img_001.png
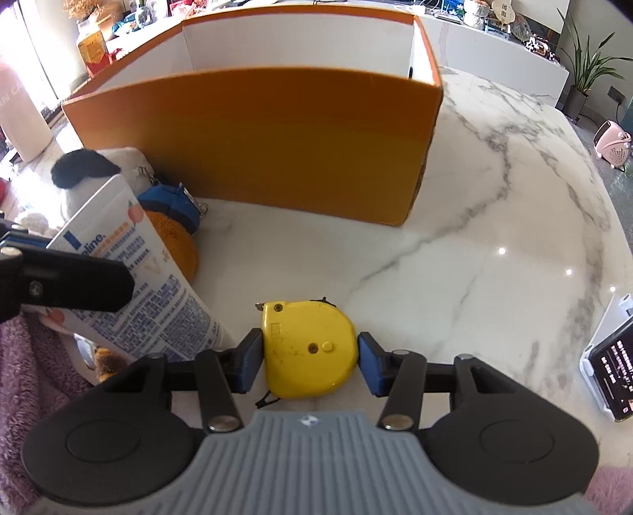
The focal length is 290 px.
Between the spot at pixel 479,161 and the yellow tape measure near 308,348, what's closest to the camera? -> yellow tape measure near 308,348
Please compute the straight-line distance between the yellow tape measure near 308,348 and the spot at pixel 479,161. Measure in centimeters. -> 25.7
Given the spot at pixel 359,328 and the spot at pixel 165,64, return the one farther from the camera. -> spot at pixel 165,64
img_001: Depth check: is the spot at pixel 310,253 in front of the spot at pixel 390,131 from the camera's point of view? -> Nope
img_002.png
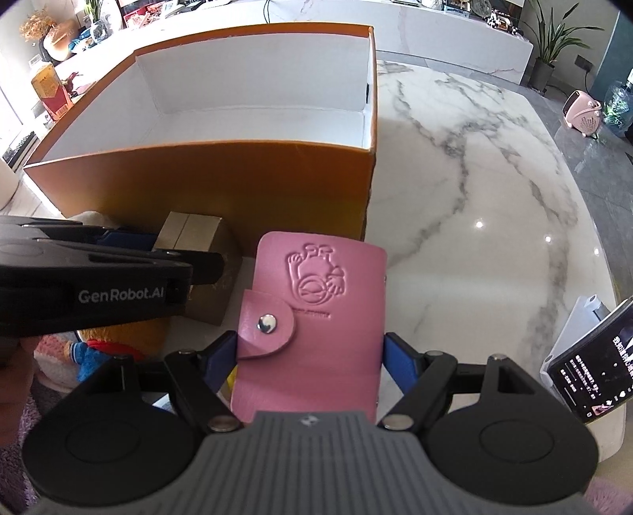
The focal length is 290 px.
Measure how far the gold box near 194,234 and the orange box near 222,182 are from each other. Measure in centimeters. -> 4.2
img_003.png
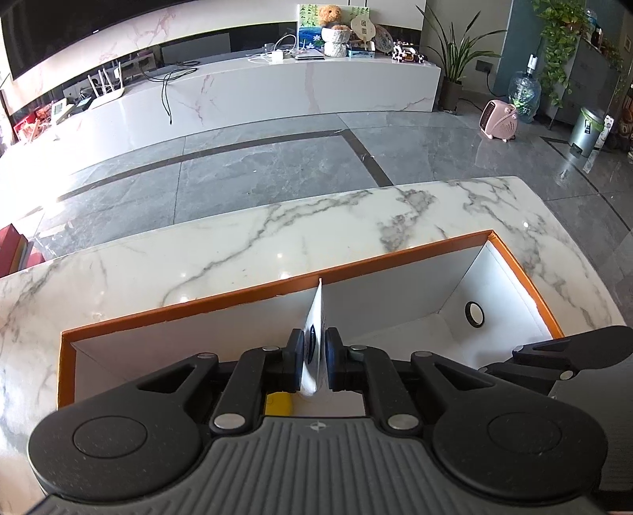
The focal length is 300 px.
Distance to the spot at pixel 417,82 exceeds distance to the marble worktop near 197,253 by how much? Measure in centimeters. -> 103.9
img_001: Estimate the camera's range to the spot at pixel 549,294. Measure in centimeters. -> 18.2
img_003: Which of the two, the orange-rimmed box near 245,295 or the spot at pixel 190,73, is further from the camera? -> spot at pixel 190,73
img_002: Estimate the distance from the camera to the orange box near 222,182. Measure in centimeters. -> 15.7
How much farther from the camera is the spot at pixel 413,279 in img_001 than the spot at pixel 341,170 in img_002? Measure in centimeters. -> 5.5
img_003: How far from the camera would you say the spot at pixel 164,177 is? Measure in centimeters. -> 106.0
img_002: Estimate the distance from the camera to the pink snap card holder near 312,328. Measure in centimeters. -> 12.9
